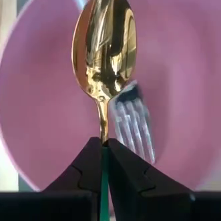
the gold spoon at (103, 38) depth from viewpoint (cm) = 10
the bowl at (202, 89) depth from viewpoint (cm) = 15
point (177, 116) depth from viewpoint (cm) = 16
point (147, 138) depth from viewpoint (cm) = 16
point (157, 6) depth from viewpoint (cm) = 17
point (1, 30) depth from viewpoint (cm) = 23
